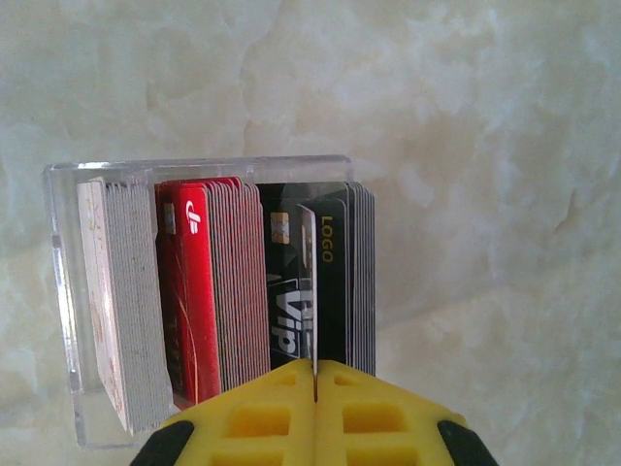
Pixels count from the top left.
Distance from pixel <592, 90> to pixel <571, 345>? Answer in inches. -> 6.2
Pixel <305, 272> is it farther from camera than pixel <569, 227>? (Y/N) -> N
Checking: how far is pixel <592, 90> from my camera right now? Answer in inches. -> 8.8
Looking at this photo, what's the depth of pixel <571, 345>? Answer in inches. -> 9.6
Roughly how far is pixel <456, 115> from pixel <126, 16> in the actual scene? Answer in inches. -> 6.5
